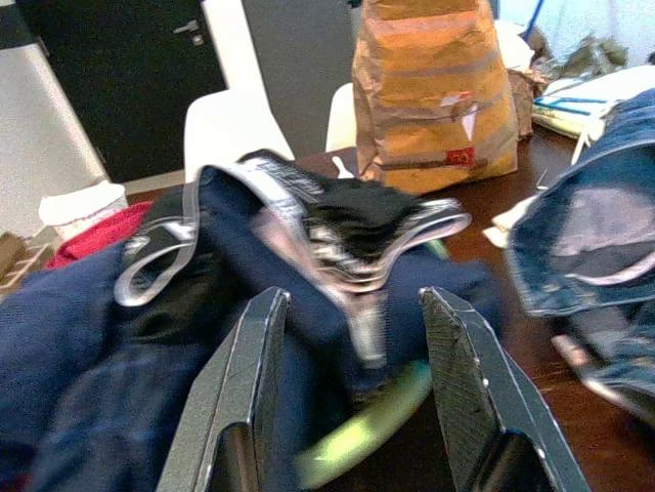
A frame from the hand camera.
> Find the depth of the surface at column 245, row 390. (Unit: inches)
approx. 2.8 in
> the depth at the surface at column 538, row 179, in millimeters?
approx. 536 mm
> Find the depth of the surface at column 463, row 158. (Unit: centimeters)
approx. 52.5 cm
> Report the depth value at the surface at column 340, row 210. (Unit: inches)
approx. 9.7 in
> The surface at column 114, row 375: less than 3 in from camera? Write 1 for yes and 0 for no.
0
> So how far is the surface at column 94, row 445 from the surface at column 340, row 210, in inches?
approx. 6.4 in
